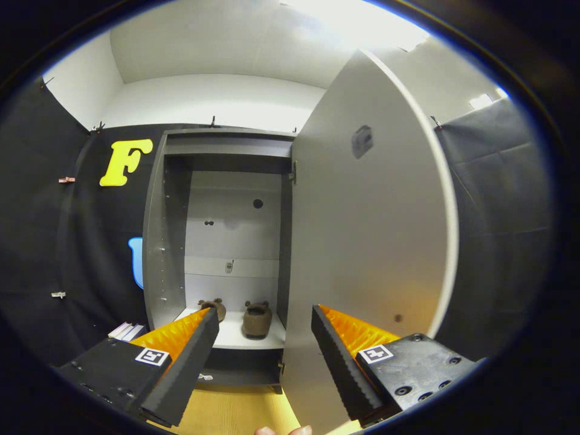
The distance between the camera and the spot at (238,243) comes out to 677 millimetres.
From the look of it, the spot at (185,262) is 617 millimetres from the camera.
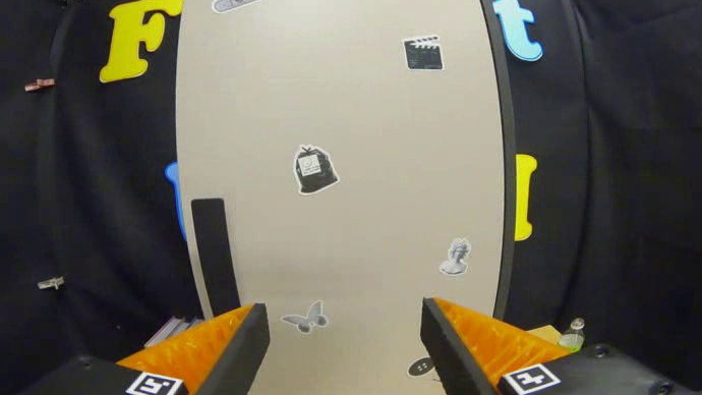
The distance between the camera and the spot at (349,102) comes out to 327 millimetres.
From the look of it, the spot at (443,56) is 339 millimetres from the camera.
